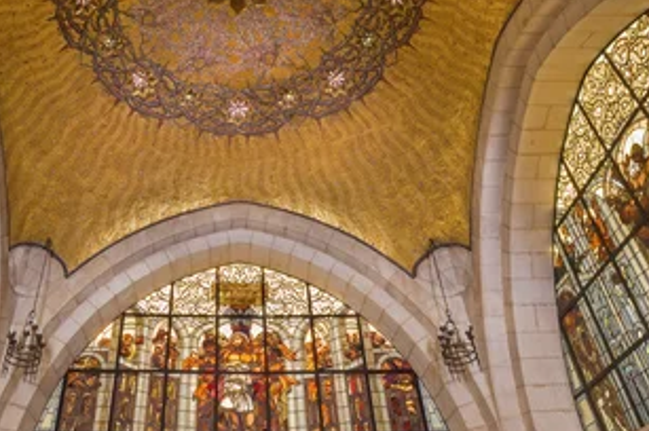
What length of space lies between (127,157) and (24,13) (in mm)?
2629

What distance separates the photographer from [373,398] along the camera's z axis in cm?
1117

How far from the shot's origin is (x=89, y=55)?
25.9 ft

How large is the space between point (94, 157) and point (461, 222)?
17.5ft

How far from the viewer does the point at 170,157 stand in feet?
31.1

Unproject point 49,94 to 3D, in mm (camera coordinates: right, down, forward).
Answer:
(-3538, -1557, 8003)

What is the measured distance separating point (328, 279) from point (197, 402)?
2.94m

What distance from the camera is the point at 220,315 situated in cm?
1170

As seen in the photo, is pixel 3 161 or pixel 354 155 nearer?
pixel 3 161

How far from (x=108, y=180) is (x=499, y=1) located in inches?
226

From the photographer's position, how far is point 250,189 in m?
10.3

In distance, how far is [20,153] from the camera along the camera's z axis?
8.29 m

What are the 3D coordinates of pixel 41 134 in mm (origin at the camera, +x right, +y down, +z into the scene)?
(-3775, -1076, 8320)

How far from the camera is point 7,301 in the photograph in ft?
28.6

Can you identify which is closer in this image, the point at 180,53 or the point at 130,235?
the point at 180,53

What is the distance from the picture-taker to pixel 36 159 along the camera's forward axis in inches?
334

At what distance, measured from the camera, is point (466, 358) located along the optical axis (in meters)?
9.29

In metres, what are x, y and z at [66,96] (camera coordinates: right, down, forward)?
(-3.37, -1.55, 8.14)

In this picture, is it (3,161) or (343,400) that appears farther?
(343,400)

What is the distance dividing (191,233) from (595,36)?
20.5 ft

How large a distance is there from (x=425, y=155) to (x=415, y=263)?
5.71 feet
